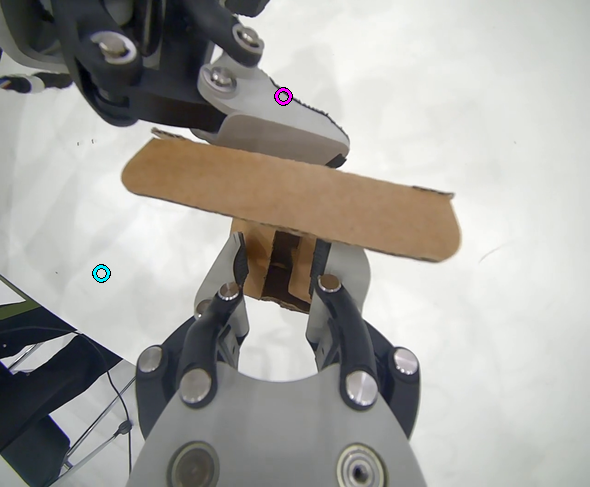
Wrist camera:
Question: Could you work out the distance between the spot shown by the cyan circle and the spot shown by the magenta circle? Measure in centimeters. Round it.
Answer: 32 cm.

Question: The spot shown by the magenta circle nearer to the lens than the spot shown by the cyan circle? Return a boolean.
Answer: True

